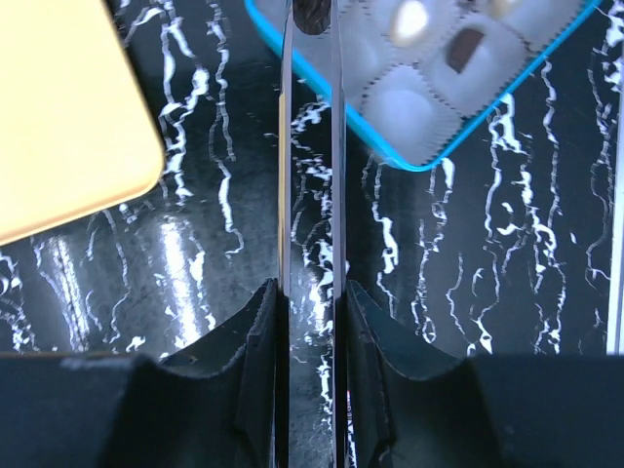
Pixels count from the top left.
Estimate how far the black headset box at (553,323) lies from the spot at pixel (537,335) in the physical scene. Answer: No black headset box in view, so I can't say.
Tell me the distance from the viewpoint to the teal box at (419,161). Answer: The range from the camera to the teal box at (419,161) is 12.0 in.
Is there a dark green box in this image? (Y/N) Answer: N
